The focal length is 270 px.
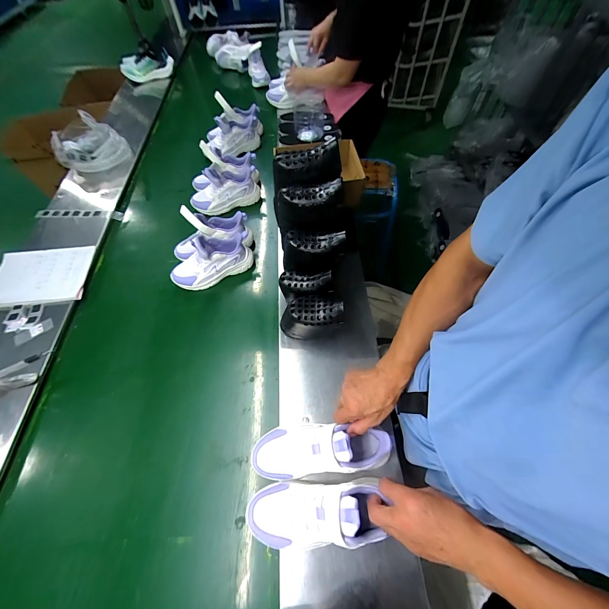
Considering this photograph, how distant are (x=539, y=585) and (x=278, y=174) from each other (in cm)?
74.4

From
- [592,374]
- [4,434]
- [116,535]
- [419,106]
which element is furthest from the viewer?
[419,106]

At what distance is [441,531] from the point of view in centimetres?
33.6

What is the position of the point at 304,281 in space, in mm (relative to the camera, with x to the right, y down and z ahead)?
(0, -52, 601)

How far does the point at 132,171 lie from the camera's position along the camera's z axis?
3.517ft

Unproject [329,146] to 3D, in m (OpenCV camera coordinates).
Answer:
(0.055, -0.346, 0.586)

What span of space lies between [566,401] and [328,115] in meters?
1.170

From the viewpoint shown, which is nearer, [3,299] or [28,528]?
[28,528]

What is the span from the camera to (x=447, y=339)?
345mm

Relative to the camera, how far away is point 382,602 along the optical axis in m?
0.432

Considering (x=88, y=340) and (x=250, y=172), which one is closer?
(x=88, y=340)

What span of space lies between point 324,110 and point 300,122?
6.56 inches

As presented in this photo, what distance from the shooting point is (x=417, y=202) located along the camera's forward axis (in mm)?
1661

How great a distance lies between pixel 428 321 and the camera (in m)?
0.408

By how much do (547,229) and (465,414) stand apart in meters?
0.193

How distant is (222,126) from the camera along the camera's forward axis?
1.004 metres

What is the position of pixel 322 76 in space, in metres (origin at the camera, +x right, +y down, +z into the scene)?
(0.069, -0.855, 1.007)

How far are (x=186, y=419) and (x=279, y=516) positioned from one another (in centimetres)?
28.9

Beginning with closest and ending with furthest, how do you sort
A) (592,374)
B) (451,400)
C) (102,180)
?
(592,374) → (451,400) → (102,180)

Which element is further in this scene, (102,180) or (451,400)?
(102,180)

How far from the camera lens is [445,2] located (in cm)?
169.1

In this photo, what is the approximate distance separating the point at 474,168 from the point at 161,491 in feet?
7.011

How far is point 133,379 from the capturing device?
662mm
